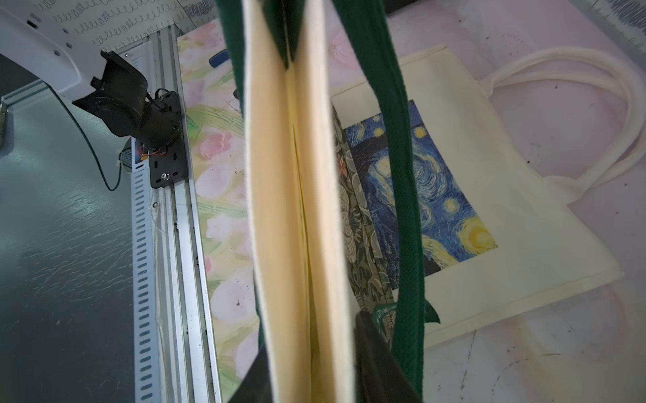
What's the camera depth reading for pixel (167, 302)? 355 millimeters
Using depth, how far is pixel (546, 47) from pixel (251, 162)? 521 millimeters
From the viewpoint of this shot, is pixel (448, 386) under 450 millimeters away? Yep
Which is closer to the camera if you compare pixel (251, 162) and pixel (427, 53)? Pixel (251, 162)
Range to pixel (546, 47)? 355 millimeters
